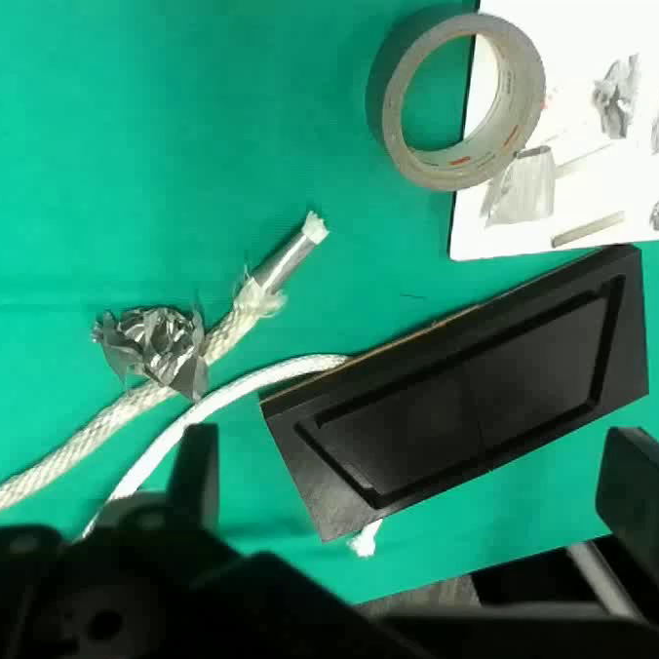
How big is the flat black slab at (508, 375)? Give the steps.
Real size ≈ 30.9 cm
Edge pixels: (289, 474), (643, 315)
Size in pixels = √((643 - 289)² + (474 - 315)²) = 388 px
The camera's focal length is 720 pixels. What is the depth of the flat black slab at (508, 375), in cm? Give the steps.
Depth = focal length · real size / size in pixels = 720 · 30.9 / 388 = 57.3 cm
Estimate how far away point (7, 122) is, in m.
0.42
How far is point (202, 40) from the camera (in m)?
0.42
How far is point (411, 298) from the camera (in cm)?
53.8
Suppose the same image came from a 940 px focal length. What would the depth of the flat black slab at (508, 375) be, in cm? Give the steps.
Depth = focal length · real size / size in pixels = 940 · 30.9 / 388 = 74.9 cm
